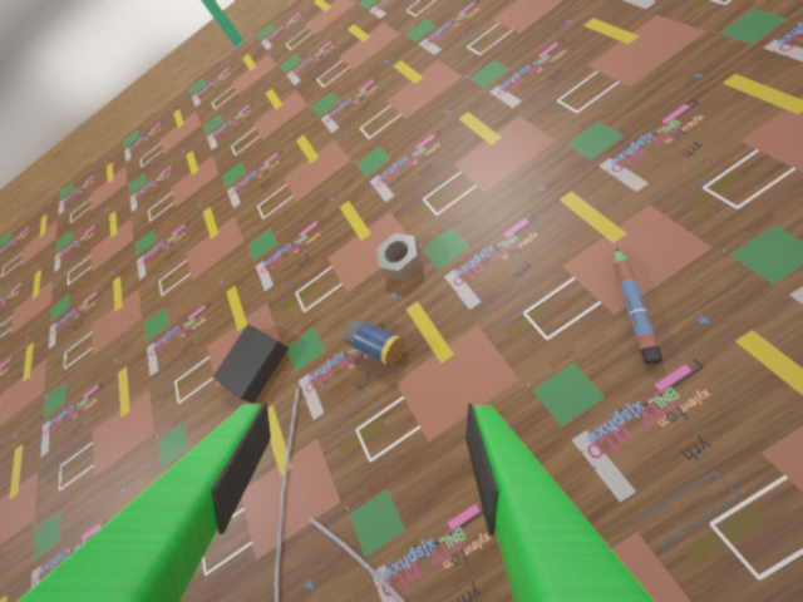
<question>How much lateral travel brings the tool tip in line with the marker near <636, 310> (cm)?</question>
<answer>17.7 cm to the right</answer>
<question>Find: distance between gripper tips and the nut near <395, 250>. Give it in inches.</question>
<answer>11.1 in</answer>
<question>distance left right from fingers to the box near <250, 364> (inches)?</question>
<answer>5.4 in to the left</answer>
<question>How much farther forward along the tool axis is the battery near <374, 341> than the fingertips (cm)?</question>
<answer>20.0 cm</answer>
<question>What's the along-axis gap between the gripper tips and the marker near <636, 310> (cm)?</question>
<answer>15.8 cm</answer>
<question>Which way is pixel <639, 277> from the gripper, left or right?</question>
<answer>right</answer>
